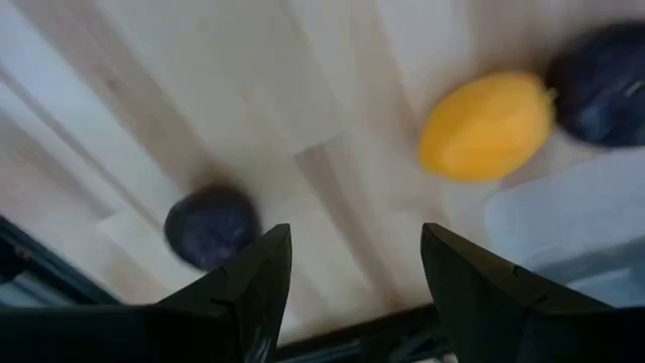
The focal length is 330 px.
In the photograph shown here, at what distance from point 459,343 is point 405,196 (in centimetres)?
17.4

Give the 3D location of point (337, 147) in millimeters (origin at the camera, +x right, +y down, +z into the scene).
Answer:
(8, -25, 227)

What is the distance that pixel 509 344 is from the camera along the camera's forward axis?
0.063m

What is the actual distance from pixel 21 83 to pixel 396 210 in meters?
0.262

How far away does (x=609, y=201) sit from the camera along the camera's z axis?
0.258m

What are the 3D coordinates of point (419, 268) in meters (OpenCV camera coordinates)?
(0.087, 0.078, 0.301)

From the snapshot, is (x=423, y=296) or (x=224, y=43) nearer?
(x=224, y=43)

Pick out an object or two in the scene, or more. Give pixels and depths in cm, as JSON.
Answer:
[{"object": "yellow lemon", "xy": [487, 123], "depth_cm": 17.2}, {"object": "pale tub", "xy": [574, 218], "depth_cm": 26.8}, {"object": "purple ball", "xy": [211, 227], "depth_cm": 20.8}]

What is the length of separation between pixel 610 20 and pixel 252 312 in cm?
24.1

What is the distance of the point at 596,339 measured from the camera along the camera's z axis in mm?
45

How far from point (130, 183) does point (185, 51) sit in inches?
4.39

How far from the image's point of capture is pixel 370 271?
0.989 feet

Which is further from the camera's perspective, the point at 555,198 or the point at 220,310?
the point at 555,198

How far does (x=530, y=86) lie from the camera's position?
0.172m

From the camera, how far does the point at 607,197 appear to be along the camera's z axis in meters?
0.256

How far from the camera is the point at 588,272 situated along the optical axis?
0.282 metres

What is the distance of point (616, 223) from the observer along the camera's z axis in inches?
10.71

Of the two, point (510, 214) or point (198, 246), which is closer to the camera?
point (198, 246)
